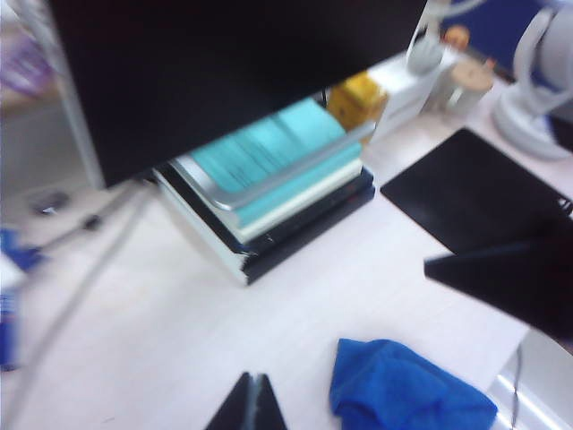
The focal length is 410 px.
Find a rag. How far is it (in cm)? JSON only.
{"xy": [403, 390], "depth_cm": 48.1}
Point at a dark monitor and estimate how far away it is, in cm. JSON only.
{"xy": [234, 73], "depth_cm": 41.1}
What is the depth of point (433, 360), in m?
0.56
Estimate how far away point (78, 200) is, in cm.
61.1
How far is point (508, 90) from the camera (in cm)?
91.0
